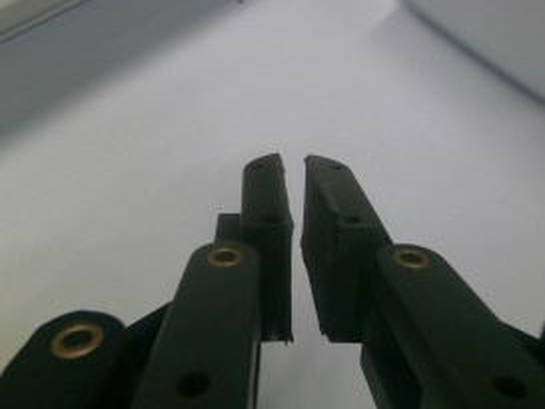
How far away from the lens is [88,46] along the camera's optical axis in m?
0.184

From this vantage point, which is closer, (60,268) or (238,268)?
(238,268)

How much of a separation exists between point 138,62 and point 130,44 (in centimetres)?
1.1

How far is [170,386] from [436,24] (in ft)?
0.765

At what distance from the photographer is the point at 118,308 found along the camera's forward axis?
137 mm

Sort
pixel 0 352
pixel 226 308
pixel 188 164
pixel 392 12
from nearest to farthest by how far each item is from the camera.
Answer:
pixel 226 308 → pixel 0 352 → pixel 188 164 → pixel 392 12

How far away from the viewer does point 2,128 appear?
0.523 feet

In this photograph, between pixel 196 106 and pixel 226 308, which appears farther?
pixel 196 106

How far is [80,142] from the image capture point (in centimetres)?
16.2

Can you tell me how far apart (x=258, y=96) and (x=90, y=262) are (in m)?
0.096

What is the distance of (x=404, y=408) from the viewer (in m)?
0.066

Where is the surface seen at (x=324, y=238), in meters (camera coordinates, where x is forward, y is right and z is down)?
(0.091, 0.011, 0.007)

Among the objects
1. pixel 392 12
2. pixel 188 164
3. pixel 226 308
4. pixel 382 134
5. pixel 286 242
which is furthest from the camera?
pixel 392 12

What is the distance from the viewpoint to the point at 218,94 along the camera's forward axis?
183mm

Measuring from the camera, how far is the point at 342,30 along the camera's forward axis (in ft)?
0.703

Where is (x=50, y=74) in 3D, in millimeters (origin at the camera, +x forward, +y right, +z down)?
(174, -91, -53)

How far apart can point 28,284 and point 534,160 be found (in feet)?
0.685

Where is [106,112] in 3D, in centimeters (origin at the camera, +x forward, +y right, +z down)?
(17.0, -6.6, -3.7)

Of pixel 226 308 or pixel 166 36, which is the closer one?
pixel 226 308

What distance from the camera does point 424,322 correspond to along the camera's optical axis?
0.202 feet

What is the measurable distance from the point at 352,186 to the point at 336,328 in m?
0.032

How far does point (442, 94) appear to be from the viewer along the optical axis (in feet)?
0.673

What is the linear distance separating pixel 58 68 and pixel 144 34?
0.040 metres
